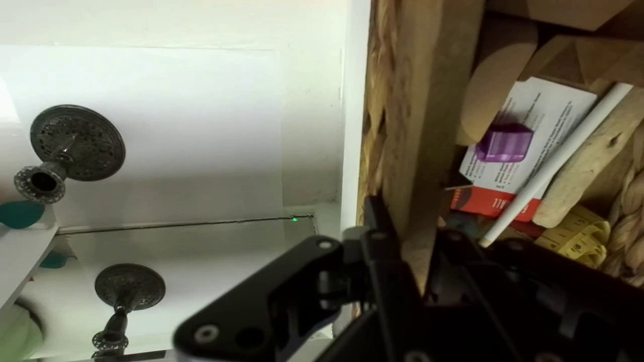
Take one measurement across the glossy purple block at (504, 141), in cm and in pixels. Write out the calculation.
Actual span: about 2.2 cm
Edges: (504, 124), (504, 162)
Apparent span = 162 - 124 = 38 px
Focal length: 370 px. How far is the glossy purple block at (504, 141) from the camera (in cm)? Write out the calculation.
Depth = focal length * actual span / apparent span = 370 * 2.2 / 38 = 21.4 cm
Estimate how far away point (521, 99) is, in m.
0.206
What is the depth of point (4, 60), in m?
0.364
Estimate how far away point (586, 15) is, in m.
0.169
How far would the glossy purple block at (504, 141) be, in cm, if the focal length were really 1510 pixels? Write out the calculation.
Depth = focal length * actual span / apparent span = 1510 * 2.2 / 38 = 87.4 cm
